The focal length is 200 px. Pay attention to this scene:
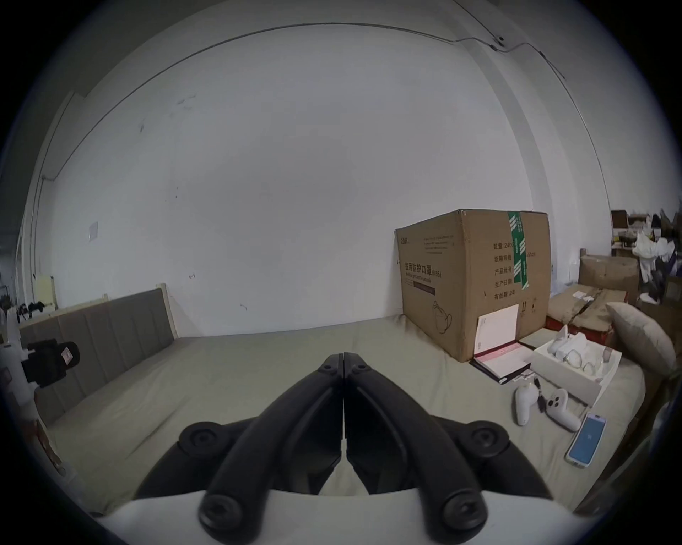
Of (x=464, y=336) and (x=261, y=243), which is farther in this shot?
(x=261, y=243)

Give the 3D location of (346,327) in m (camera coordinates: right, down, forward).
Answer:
(0.029, 0.290, 1.045)

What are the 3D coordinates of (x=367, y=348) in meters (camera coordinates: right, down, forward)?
(0.107, 0.308, 0.782)

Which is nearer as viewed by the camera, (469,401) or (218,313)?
(469,401)

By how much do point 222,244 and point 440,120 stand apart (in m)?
1.662

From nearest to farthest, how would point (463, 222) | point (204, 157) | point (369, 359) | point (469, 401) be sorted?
point (469, 401)
point (463, 222)
point (369, 359)
point (204, 157)

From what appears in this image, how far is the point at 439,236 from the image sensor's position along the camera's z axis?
2.134ft

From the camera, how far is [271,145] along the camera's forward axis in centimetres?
100.9

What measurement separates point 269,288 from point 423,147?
50.99 inches

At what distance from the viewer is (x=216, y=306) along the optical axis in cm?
106.2

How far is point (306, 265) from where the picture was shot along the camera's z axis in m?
1.089

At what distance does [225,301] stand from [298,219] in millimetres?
652

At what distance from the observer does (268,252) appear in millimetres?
1065

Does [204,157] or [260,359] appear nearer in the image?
[260,359]

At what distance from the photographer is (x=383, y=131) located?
1.045 meters

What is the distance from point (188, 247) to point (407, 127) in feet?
5.213

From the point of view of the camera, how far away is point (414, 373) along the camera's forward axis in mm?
557

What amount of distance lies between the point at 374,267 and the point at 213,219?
991 mm

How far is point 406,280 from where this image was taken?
105.2 centimetres

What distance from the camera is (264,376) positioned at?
0.620m

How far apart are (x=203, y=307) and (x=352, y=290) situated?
93.1 centimetres

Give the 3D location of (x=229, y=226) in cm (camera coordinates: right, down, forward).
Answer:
(-64.4, -26.5, 103.2)

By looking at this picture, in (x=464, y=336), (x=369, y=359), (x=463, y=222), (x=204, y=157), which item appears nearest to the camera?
(x=463, y=222)
